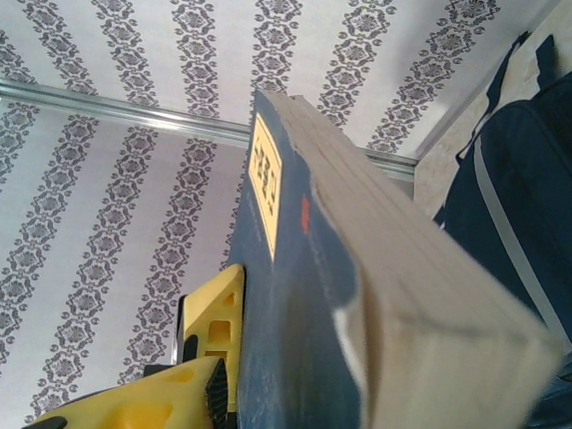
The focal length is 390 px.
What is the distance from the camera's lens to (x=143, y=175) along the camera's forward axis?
0.844 m

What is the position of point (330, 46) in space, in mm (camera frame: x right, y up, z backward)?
(73, 276, -654)

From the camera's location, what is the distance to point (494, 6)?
54.6 cm

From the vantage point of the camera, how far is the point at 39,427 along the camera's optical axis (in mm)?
59

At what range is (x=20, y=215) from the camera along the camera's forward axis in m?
0.776

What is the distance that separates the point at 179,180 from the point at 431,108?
1.741ft

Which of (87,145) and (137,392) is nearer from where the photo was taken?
(137,392)

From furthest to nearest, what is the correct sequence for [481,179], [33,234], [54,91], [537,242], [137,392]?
[54,91], [33,234], [481,179], [537,242], [137,392]

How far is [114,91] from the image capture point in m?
0.842

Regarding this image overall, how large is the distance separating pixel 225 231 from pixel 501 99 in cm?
54.3

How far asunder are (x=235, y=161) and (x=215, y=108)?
0.121m

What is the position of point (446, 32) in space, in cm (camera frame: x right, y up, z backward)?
(23.9, 27.1, -59.5)

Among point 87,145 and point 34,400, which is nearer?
point 34,400

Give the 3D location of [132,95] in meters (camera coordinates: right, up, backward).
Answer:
(-0.333, 0.258, -0.848)

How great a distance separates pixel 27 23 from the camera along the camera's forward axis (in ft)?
2.313

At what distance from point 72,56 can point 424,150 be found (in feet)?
2.422

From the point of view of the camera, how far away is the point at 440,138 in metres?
0.771

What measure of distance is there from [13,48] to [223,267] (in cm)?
60.3

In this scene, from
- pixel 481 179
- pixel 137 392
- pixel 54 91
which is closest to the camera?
pixel 137 392

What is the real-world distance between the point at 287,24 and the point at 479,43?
29.3 centimetres

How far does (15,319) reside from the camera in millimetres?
704

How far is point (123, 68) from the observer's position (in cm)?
77.5
